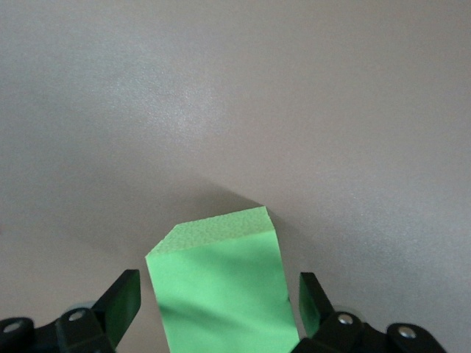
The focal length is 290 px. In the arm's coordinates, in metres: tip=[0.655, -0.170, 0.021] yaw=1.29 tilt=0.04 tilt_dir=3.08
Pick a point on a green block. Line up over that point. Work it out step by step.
Green block: pixel (221, 290)
Spot straight below the gripper: (219, 287)
Gap right in the picture ≈ 0.003 m
Gap up in the picture ≈ 0.013 m
Picture right, in the arm's axes = (cos(yaw), sin(yaw)) = (cos(1.29), sin(1.29)) = (0.277, 0.961)
Picture up, in the arm's axes = (-sin(yaw), cos(yaw)) = (-0.961, 0.277)
Move = gap right * picture right + gap up * picture up = 0.003 * (0.277, 0.961) + 0.013 * (-0.961, 0.277) = (-0.012, 0.006) m
New position = tip + move = (0.655, -0.170) + (-0.012, 0.006) = (0.643, -0.164) m
Length of the move = sqrt((-0.012)^2 + 0.006^2) = 0.013 m
Lined up before the move (within 0.02 m)? 0.013 < 0.02, so yes
